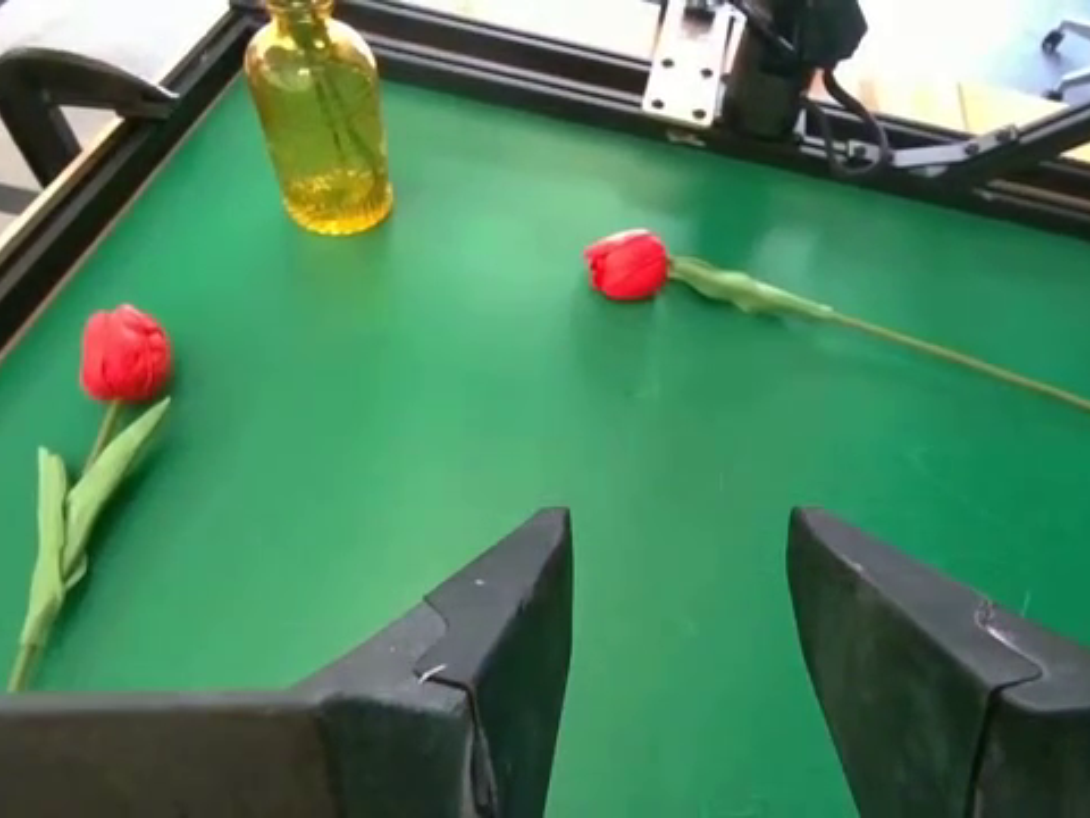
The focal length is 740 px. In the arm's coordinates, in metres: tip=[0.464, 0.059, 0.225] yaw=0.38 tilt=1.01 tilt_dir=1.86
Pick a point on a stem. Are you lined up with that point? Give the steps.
Stem: pixel (114, 407)
Going straight down, the gripper lands at: (557, 810)
Offset right in the image ≈ -0.218 m
Offset up in the image ≈ 0.159 m
Image right, in the arm's axes = (cos(yaw), sin(yaw)) = (cos(0.38), sin(0.38)) = (0.929, 0.371)
Image up, in the arm's axes = (-sin(yaw), cos(yaw)) = (-0.371, 0.929)
Move = offset right · image right + offset up · image up = -0.218 · (0.929, 0.371) + 0.159 · (-0.371, 0.929) = (-0.262, 0.067) m
Goal = tip + move = (0.464, 0.059) + (-0.262, 0.067) = (0.202, 0.126) m
Distance to move = √((-0.262)² + 0.067²) = 0.270 m
Lined up (within 0.02 m)? 0.270 ≥ 0.02, so no
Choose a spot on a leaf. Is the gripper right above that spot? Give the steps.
Leaf: pixel (94, 489)
Going straight down, the gripper lands at: (557, 810)
Offset right in the image ≈ -0.206 m
Offset up in the image ≈ 0.113 m
Image right, in the arm's axes = (cos(yaw), sin(yaw)) = (cos(0.38), sin(0.38)) = (0.929, 0.371)
Image up, in the arm's axes = (-sin(yaw), cos(yaw)) = (-0.371, 0.929)
Move = offset right · image right + offset up · image up = -0.206 · (0.929, 0.371) + 0.113 · (-0.371, 0.929) = (-0.233, 0.029) m
Goal = tip + move = (0.464, 0.059) + (-0.233, 0.029) = (0.231, 0.088) m
Distance to move = √((-0.233)² + 0.029²) = 0.235 m
Lined up (within 0.02 m)? 0.235 ≥ 0.02, so no
